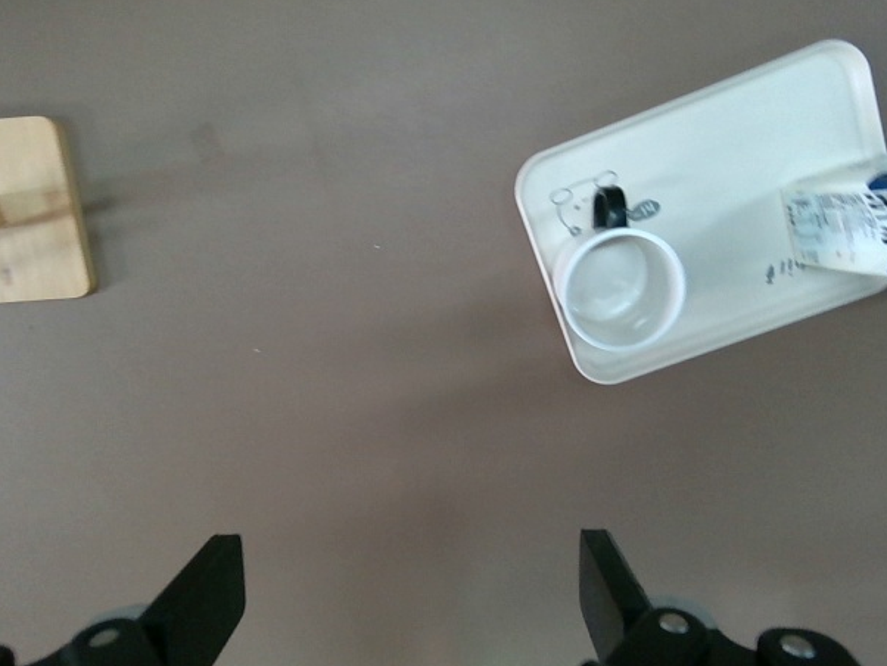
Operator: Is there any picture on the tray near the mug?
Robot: Yes, there is a simple line drawing of a cartoon animal face on it.
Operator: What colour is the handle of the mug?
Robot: Black
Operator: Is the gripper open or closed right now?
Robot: The gripper is open, with its two jaws spread wide apart.
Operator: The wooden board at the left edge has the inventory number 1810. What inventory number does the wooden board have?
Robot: 1810
Operator: After going 50 cm forward, am I still short of the carton at x=852, y=227?
Robot: no
Operator: Aligning with the carton at x=852, y=227. Lateral correction? Vertical correction? Measure in cm. Just the number. Use signs: + is right and up.
Robot: [31.8, 11.6]
